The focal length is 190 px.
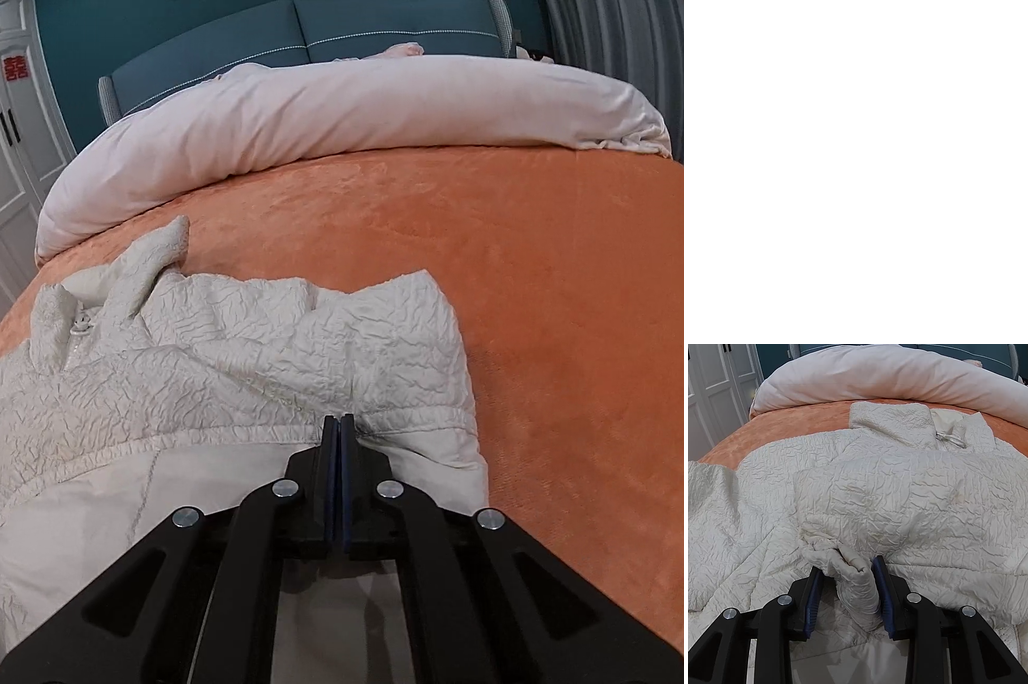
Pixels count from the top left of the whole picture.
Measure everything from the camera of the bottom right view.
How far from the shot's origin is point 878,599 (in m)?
0.084

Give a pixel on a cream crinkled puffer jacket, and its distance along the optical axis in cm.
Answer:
(877, 496), 11.2 cm

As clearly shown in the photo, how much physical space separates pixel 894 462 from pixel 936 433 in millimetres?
130

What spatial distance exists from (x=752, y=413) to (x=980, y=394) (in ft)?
2.829

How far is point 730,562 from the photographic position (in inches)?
4.72

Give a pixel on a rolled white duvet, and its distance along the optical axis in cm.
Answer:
(892, 377), 46.6 cm

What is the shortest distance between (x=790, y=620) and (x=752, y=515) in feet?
0.406

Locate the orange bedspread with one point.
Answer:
(793,421)

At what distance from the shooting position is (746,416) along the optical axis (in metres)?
1.219

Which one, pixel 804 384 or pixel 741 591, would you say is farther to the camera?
pixel 804 384

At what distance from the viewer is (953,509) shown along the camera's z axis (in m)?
0.103

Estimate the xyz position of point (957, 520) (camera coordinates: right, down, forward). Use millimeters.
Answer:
(60, 4, 101)

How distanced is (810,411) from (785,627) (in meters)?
0.582

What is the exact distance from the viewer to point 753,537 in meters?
0.137

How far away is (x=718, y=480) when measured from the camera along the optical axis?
0.170 m

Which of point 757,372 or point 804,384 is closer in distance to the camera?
point 804,384

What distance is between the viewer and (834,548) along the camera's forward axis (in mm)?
100

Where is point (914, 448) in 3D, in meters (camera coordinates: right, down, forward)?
(0.060, -0.070, 0.186)

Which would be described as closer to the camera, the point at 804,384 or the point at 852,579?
the point at 852,579

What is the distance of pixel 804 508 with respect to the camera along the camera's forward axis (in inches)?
4.83
